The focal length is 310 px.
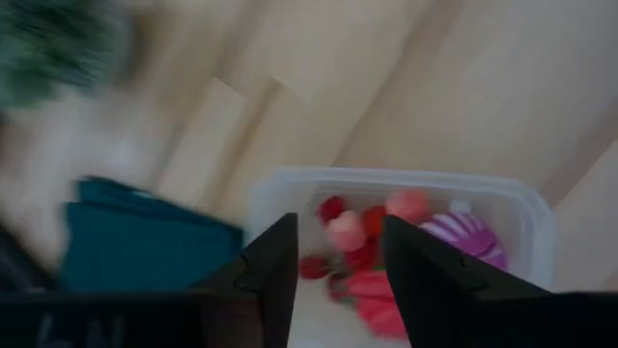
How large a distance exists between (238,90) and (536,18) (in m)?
0.216

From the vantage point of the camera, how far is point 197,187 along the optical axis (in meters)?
0.289

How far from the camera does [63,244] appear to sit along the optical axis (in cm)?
33.1

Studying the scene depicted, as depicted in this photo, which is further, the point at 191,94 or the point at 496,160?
the point at 191,94

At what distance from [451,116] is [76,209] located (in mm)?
365

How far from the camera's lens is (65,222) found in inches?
12.90

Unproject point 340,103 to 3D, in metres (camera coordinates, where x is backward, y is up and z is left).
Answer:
(-0.238, 0.055, -0.022)

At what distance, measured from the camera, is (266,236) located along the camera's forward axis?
0.087 metres

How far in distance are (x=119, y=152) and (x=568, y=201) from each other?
38.2cm

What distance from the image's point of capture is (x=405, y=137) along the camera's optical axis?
224mm

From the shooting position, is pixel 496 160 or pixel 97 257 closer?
pixel 496 160

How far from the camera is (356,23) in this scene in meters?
0.229

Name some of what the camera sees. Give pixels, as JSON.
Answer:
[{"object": "tupperware", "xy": [406, 193]}]

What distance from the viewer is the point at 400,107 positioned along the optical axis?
8.80 inches

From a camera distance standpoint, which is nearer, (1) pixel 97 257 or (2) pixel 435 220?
(2) pixel 435 220

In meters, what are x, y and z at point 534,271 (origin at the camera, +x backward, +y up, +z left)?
(-0.204, -0.062, -0.147)

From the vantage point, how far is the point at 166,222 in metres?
0.286

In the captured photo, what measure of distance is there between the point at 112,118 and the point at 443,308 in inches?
13.92
